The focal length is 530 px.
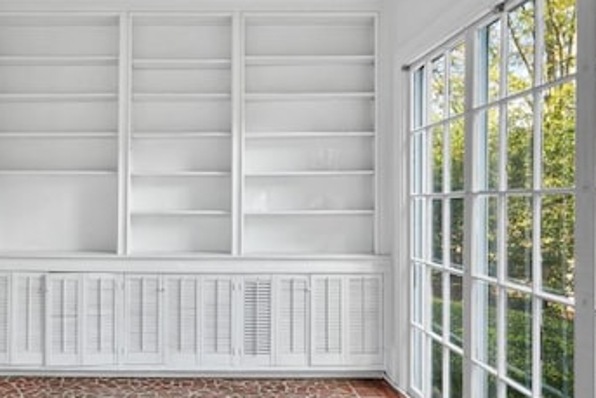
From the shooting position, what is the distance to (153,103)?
4125 millimetres

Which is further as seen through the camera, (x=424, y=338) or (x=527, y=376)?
(x=424, y=338)

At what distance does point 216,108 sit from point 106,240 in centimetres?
137

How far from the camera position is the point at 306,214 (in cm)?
414

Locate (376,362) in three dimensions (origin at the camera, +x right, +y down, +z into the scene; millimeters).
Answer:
(553, 1210, 4064)

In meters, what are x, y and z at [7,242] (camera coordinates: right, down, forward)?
(-2.30, 0.35, 3.93)

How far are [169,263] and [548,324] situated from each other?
2494 mm

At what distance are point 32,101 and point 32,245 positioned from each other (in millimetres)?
1151

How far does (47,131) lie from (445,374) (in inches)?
130

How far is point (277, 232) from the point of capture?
4.28 m

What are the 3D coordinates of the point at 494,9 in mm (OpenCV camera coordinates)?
(874, -865, 2604)

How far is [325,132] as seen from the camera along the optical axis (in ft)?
13.5

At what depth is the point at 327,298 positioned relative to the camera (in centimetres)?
401

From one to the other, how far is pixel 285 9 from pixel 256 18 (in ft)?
0.77

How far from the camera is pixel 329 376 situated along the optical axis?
13.2ft

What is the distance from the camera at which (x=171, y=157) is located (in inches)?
164

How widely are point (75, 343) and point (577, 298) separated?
318 centimetres

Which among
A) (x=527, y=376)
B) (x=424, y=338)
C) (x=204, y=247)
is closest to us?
(x=527, y=376)

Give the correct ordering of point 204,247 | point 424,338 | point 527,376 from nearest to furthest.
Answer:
point 527,376 → point 424,338 → point 204,247

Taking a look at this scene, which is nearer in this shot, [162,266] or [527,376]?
[527,376]

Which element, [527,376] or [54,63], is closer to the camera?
[527,376]

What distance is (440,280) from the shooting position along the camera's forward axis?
3.27m

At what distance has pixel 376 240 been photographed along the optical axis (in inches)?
165
